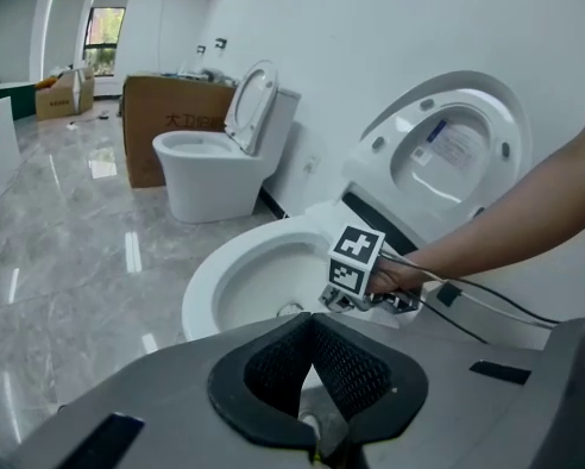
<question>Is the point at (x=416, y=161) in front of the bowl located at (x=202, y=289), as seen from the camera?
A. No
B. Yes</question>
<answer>A.</answer>
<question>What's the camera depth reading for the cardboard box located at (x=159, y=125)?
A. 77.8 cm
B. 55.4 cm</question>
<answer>A.</answer>
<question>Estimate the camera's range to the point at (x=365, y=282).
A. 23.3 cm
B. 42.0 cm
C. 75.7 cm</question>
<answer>A.</answer>
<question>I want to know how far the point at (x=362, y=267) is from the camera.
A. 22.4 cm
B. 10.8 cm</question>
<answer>A.</answer>
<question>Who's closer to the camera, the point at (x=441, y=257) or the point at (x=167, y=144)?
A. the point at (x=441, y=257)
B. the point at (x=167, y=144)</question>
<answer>A.</answer>
